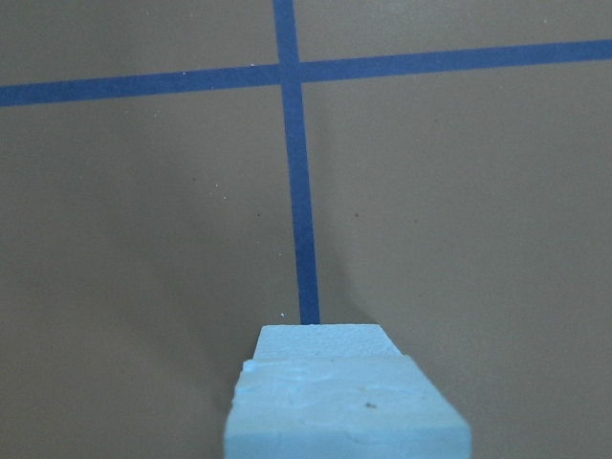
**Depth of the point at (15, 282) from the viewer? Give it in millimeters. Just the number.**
219

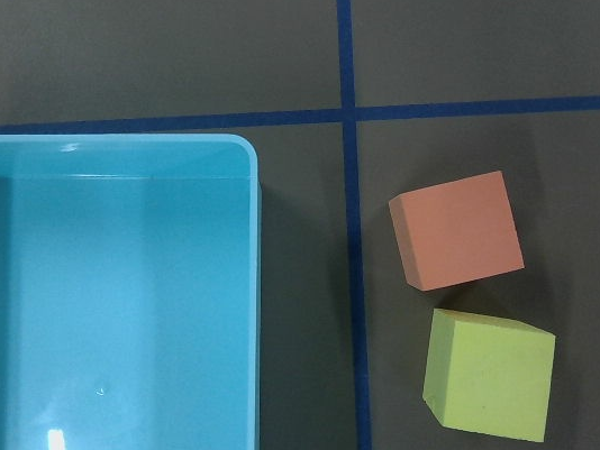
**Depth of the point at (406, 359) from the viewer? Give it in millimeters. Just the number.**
372

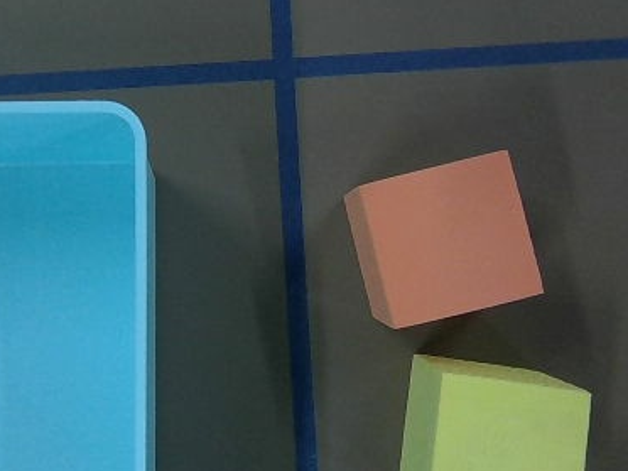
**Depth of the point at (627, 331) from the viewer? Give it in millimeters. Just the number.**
394

